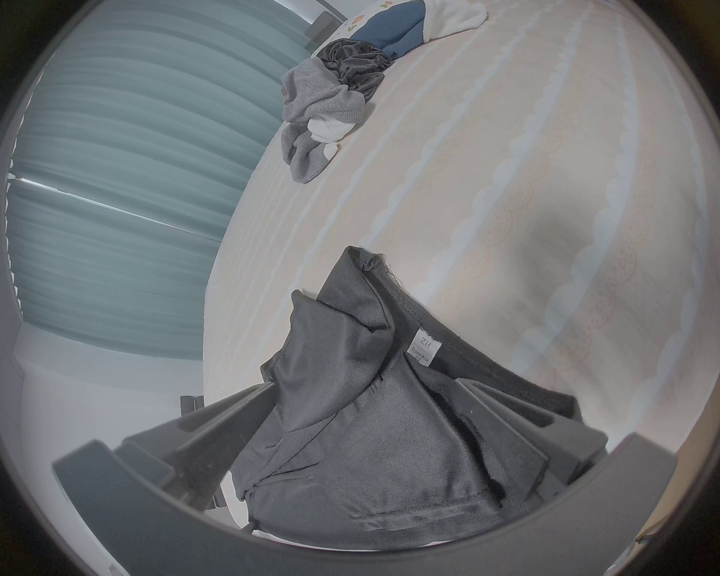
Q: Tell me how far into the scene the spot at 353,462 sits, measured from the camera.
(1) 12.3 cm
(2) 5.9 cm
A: 1
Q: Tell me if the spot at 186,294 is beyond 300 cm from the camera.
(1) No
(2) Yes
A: 1
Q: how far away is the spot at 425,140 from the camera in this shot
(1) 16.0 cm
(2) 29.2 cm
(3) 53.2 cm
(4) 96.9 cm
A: 1
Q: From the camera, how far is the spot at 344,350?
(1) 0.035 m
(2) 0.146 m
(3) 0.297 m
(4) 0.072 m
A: 2
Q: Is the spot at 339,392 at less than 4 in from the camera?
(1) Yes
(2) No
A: 2
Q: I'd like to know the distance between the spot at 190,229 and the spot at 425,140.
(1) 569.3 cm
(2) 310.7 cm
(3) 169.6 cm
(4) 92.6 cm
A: 3
